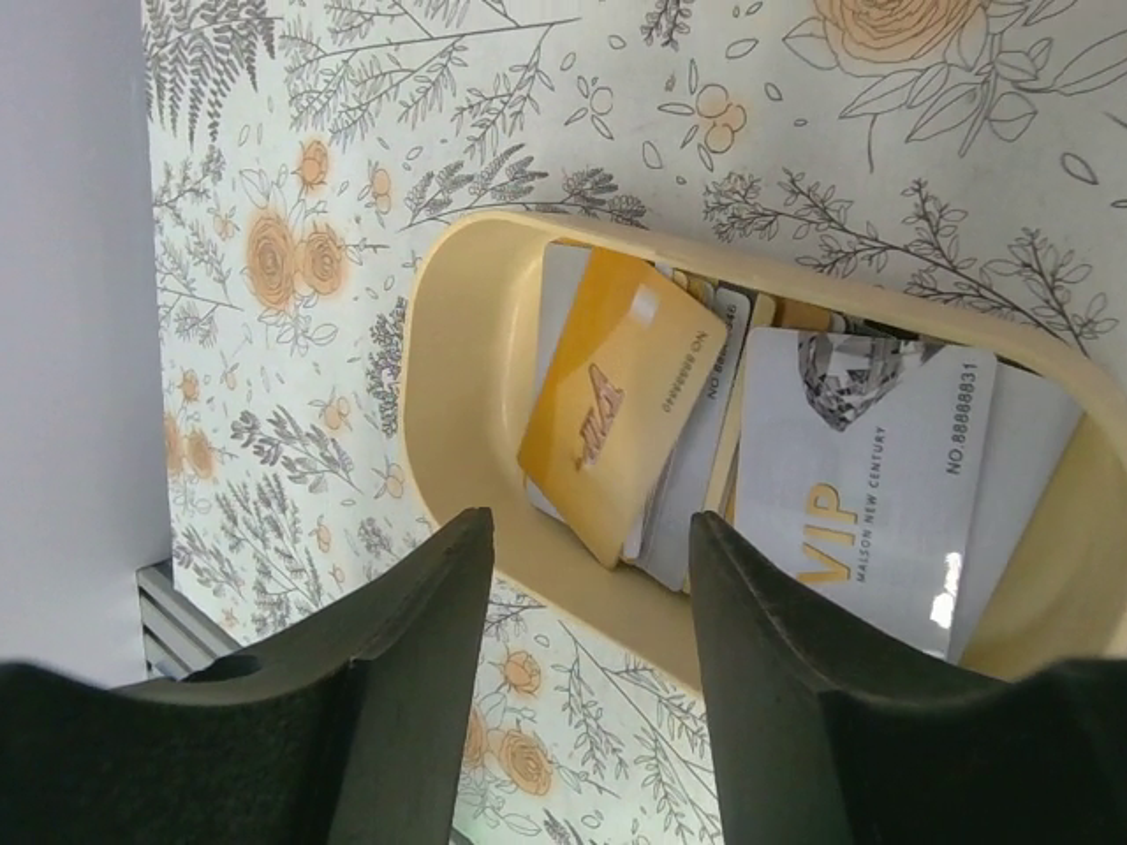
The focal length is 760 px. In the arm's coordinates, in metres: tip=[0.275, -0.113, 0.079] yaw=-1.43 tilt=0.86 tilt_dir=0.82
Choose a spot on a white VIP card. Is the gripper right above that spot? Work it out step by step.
White VIP card: at (865, 405)
Spot straight below the gripper: (725, 461)
Offset right in the picture ≈ 0.034 m
Offset up in the picture ≈ 0.019 m
Picture right, in the arm's axes = (cos(yaw), sin(yaw)) = (cos(-1.43), sin(-1.43)) = (0.140, -0.990)
Picture up, in the arm's axes = (-sin(yaw), cos(yaw)) = (0.990, 0.140)
Move = offset right × picture right + offset up × picture up = 0.034 × (0.140, -0.990) + 0.019 × (0.990, 0.140) = (0.024, -0.031) m
Target = tip + move = (0.275, -0.113) + (0.024, -0.031) = (0.299, -0.144) m
Length of the move = √(0.024² + (-0.031)²) = 0.039 m
Lined up (within 0.02 m)? 0.039 ≥ 0.02, so no
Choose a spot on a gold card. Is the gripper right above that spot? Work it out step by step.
Gold card: at (643, 335)
Spot straight below the gripper: (725, 461)
Offset right in the picture ≈ -0.028 m
Offset up in the picture ≈ 0.029 m
Picture right, in the arm's axes = (cos(yaw), sin(yaw)) = (cos(-1.43), sin(-1.43)) = (0.140, -0.990)
Picture up, in the arm's axes = (-sin(yaw), cos(yaw)) = (0.990, 0.140)
Move = offset right × picture right + offset up × picture up = -0.028 × (0.140, -0.990) + 0.029 × (0.990, 0.140) = (0.025, 0.032) m
Target = tip + move = (0.275, -0.113) + (0.025, 0.032) = (0.300, -0.081) m
Length of the move = √(0.025² + 0.032²) = 0.041 m
Lined up (within 0.02 m)? 0.041 ≥ 0.02, so no
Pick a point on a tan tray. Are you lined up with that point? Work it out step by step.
Tan tray: at (1073, 597)
Spot straight below the gripper: (725, 461)
Offset right in the picture ≈ 0.079 m
Offset up in the picture ≈ -0.018 m
Picture right, in the arm's axes = (cos(yaw), sin(yaw)) = (cos(-1.43), sin(-1.43)) = (0.140, -0.990)
Picture up, in the arm's axes = (-sin(yaw), cos(yaw)) = (0.990, 0.140)
Move = offset right × picture right + offset up × picture up = 0.079 × (0.140, -0.990) + (-0.018) × (0.990, 0.140) = (-0.007, -0.081) m
Target = tip + move = (0.275, -0.113) + (-0.007, -0.081) = (0.268, -0.194) m
Length of the move = √((-0.007)² + (-0.081)²) = 0.081 m
Lined up (within 0.02 m)? 0.081 ≥ 0.02, so no
